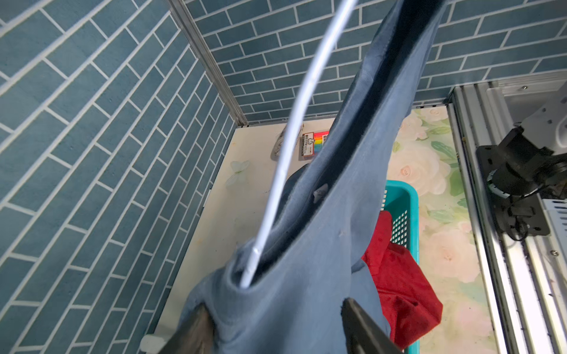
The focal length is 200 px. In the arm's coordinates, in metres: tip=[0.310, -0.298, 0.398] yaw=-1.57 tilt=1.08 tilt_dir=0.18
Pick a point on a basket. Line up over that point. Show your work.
Basket: pixel (400, 201)
Spot straight below the gripper: (338, 322)
Gap right in the picture ~ 0.160 m
Gap up in the picture ~ 0.191 m
Picture right, in the arm's axes = (cos(yaw), sin(yaw)) = (cos(-1.57), sin(-1.57)) = (0.001, -1.000)
Picture up, in the arm's axes = (-sin(yaw), cos(yaw)) = (1.000, 0.001)
Move = gap right * picture right + gap up * picture up = 0.160 * (0.001, -1.000) + 0.191 * (1.000, 0.001) = (0.191, -0.160) m
New position = tip + move = (0.310, -0.298) + (0.191, -0.160) = (0.501, -0.458) m
Distance to move = sqrt(0.191**2 + (-0.160)**2) = 0.249 m
Lined up before moving (within 0.02 m)? 0.249 >= 0.02, so no
